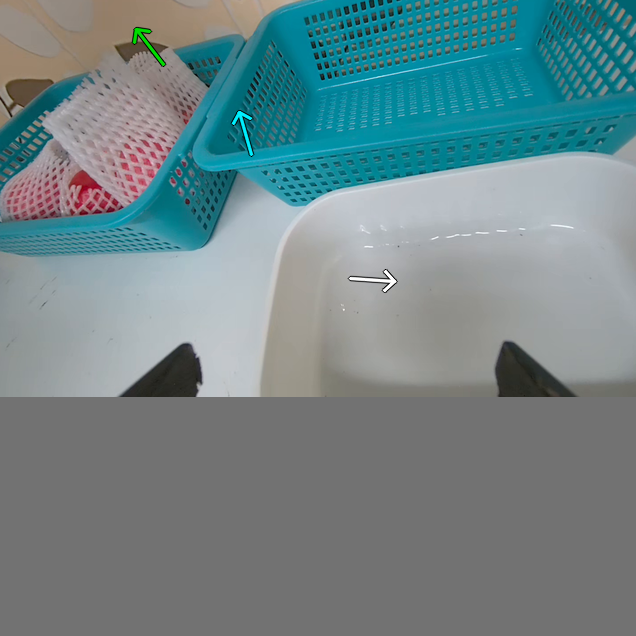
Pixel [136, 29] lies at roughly 43.8 cm from the camera.
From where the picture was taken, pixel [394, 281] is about 23.7 cm away.
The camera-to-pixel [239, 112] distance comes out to 29.8 cm.
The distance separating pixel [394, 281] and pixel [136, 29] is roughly 47.1 cm.
